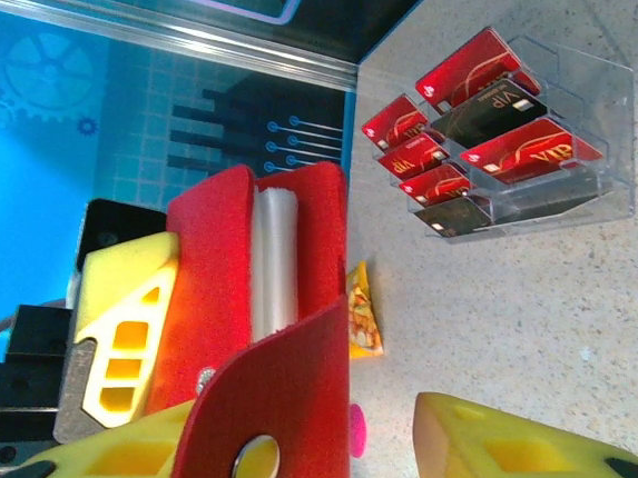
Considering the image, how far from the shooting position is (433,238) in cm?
49.9

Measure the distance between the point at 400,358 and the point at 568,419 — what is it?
24.1cm

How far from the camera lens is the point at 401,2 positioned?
62.7 cm

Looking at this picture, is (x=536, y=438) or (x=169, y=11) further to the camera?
(x=169, y=11)

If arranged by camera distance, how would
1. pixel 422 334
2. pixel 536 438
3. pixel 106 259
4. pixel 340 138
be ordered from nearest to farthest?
pixel 536 438, pixel 106 259, pixel 422 334, pixel 340 138

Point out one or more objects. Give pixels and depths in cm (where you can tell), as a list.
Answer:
- credit cards [484, 120]: 32.0 cm
- pale clear pocket [274, 261]

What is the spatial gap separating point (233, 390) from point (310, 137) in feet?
2.542

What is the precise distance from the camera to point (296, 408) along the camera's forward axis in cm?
7.5

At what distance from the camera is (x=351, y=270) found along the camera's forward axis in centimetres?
70.6

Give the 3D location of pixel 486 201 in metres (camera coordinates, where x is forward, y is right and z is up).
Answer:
(0.372, 0.142, 0.032)

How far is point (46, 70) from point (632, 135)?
760 mm

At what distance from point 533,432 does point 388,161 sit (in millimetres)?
383

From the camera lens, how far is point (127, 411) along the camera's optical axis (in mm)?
133

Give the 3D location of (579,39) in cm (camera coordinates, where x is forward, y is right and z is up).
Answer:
(34.2, 20.3, 15.6)

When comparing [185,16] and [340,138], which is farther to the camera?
[340,138]

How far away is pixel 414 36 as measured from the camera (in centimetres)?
59.6

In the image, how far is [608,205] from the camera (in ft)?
0.993

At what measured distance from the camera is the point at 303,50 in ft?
2.546
